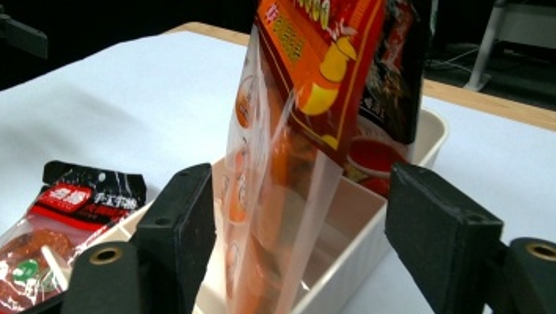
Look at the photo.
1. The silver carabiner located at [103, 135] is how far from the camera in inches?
I don't see a silver carabiner.
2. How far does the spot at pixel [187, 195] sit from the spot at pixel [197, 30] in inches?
About 26.8 inches apart.
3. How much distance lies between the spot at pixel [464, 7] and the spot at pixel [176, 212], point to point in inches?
Close to 85.7 inches.
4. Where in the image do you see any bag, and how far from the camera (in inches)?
[285, 156], 4.7 inches
